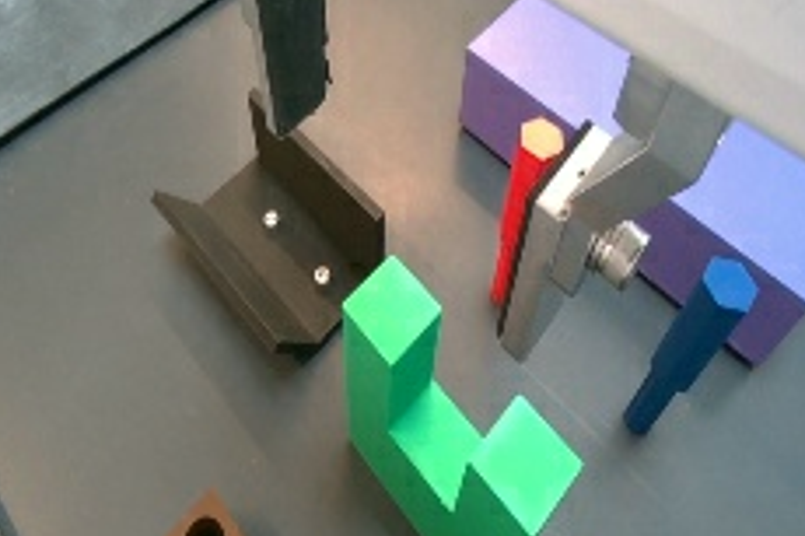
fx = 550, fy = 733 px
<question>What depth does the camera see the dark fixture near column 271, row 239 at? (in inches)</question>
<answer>About 14.3 inches.</answer>
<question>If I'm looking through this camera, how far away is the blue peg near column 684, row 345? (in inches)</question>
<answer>About 9.8 inches.</answer>
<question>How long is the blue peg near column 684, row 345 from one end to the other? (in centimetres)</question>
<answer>About 9.7 centimetres.</answer>
